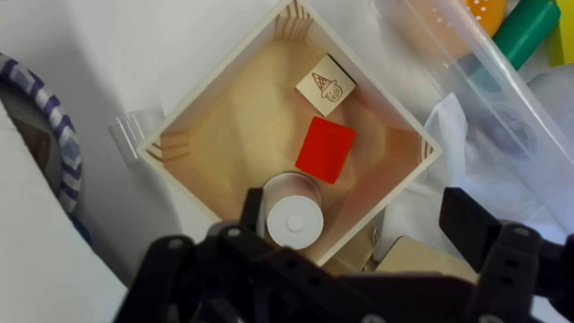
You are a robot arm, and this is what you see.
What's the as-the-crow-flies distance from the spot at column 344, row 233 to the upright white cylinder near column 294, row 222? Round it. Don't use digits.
three centimetres
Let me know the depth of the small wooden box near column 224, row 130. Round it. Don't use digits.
twenty-six centimetres
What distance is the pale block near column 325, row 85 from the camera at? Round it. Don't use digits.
twenty-two centimetres
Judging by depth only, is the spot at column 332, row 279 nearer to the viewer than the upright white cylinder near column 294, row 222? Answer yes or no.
yes
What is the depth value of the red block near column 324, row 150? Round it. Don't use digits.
twenty-three centimetres
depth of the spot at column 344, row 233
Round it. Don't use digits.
twenty-one centimetres
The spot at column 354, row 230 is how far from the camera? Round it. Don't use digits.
twenty-one centimetres
